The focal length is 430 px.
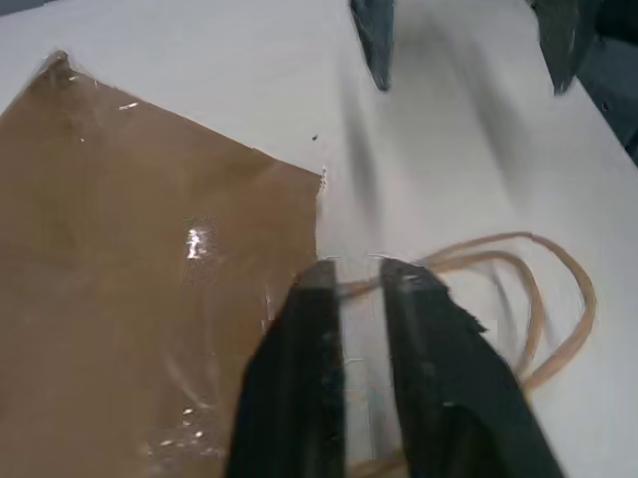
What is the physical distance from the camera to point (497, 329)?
0.15 m

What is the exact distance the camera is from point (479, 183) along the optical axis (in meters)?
0.20

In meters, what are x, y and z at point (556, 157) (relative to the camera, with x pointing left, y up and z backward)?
(-0.112, 0.039, -0.200)

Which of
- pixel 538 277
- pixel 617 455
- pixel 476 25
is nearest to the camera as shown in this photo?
pixel 617 455

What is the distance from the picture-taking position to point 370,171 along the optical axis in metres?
0.22

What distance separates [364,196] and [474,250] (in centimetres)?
5.9

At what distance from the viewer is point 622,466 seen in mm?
122

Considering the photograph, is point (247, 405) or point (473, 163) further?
point (473, 163)

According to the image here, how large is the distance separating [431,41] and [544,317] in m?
0.21

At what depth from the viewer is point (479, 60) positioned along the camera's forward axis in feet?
0.85

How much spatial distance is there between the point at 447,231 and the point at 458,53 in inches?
5.76

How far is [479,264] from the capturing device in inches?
6.78

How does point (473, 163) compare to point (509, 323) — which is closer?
point (509, 323)

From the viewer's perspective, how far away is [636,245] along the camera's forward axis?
163mm

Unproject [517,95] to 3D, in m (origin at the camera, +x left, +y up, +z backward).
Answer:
(-0.109, 0.079, -0.234)

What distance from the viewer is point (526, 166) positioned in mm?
200

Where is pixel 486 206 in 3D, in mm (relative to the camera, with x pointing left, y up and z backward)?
(-75, 14, -190)

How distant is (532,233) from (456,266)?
0.04 metres

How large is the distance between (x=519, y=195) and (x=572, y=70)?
67 millimetres

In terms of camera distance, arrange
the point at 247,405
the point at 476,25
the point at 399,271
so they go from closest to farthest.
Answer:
1. the point at 247,405
2. the point at 399,271
3. the point at 476,25

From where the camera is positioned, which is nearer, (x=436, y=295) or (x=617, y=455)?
(x=436, y=295)

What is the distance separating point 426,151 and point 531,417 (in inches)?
6.98

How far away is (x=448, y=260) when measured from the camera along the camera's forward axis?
0.18 m
